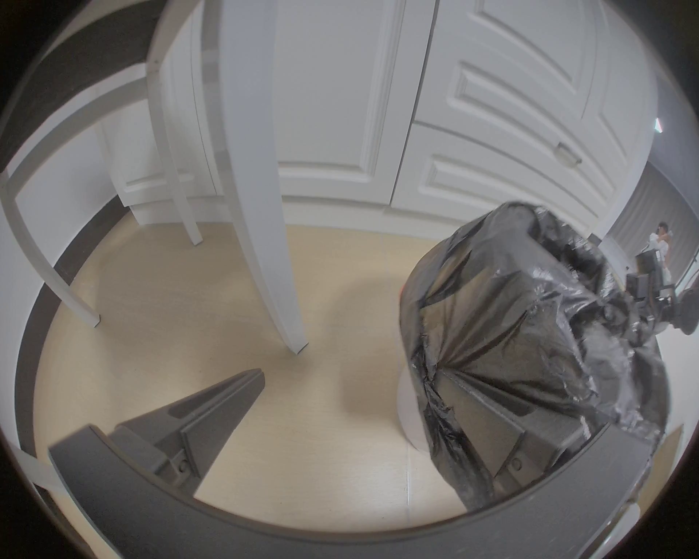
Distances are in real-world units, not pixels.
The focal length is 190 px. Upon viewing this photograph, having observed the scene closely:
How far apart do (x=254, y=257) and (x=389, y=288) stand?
11.16 inches

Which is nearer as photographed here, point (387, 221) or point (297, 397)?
point (297, 397)

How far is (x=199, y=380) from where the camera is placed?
0.21 meters

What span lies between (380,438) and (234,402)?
8.77 inches

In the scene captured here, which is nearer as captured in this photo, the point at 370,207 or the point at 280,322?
the point at 280,322

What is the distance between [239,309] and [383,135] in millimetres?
396

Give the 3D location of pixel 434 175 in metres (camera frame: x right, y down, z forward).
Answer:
(0.178, -0.214, 0.336)

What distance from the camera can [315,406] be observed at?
21.7 centimetres

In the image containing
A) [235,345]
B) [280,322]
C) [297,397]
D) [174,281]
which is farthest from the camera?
[174,281]

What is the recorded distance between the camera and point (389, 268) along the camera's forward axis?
0.39m

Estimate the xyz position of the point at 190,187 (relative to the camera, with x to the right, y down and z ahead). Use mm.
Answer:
(-377, -223, 341)

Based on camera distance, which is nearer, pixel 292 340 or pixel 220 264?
pixel 292 340

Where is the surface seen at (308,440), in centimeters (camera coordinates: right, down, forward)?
(-4.8, 20.0, 18.7)

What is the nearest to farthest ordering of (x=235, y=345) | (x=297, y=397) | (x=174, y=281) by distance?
1. (x=297, y=397)
2. (x=235, y=345)
3. (x=174, y=281)

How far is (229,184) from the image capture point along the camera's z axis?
8.1 centimetres

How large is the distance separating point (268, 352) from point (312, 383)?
79 mm

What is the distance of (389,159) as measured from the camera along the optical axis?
0.32 meters

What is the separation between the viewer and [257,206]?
0.305ft

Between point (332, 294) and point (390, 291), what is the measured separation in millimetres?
109

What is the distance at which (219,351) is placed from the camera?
0.798 ft

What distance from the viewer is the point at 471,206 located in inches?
14.96

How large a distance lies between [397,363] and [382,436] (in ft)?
0.35

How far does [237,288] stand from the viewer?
12.59 inches
